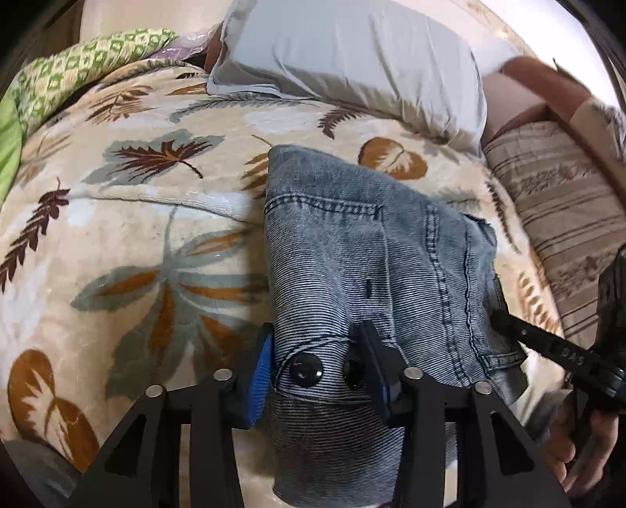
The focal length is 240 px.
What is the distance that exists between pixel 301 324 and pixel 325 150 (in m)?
0.289

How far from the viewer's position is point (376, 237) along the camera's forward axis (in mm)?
162

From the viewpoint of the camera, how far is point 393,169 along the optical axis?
0.338 m

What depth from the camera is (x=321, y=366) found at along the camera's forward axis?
101 mm

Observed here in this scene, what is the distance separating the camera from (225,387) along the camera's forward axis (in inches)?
2.80

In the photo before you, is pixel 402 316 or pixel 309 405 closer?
pixel 309 405

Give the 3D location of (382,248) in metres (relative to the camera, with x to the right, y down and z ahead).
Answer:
(0.045, -0.010, 0.158)

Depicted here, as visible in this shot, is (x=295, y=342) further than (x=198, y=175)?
No

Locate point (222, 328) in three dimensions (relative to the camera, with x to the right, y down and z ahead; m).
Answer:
(-0.060, 0.043, 0.148)

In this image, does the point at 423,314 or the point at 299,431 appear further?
the point at 423,314

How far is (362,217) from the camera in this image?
0.167 m

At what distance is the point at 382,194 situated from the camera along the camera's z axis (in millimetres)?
178

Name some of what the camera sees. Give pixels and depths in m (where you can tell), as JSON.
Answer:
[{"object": "striped cushion", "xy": [560, 219]}, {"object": "grey pillow", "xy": [352, 59], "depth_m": 0.348}, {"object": "leaf-print blanket", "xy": [129, 219]}, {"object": "green patterned cloth", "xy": [71, 67]}]

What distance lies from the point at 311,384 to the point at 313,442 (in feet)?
0.097

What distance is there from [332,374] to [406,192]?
0.149m

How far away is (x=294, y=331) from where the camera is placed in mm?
113

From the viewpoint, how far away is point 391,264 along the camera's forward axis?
6.03 inches

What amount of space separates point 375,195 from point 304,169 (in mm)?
57
